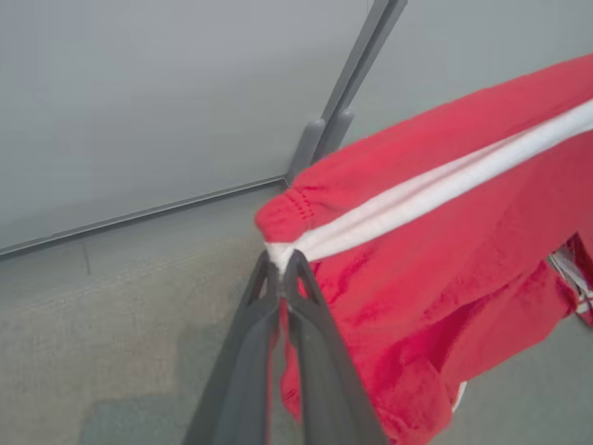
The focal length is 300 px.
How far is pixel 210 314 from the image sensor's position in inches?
9.89

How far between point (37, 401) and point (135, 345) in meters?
0.070

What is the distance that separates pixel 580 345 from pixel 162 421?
1.496 ft

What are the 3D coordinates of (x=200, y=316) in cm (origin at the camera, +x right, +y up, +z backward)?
(-8.1, -7.9, -24.9)

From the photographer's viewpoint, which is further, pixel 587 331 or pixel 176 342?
pixel 587 331

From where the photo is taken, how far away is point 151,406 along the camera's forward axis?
0.206 meters

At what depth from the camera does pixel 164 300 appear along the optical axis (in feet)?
0.826

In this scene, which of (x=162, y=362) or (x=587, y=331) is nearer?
(x=162, y=362)

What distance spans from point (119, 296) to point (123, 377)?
72 mm

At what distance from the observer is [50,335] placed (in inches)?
8.64

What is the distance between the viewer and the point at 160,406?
0.207 m

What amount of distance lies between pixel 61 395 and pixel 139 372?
0.052m

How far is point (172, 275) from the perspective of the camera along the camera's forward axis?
277 mm

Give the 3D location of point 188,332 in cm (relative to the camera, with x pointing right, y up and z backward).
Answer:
(-8.8, -9.0, -23.9)

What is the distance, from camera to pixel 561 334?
0.344 metres

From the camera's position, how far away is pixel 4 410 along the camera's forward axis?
18.4 cm
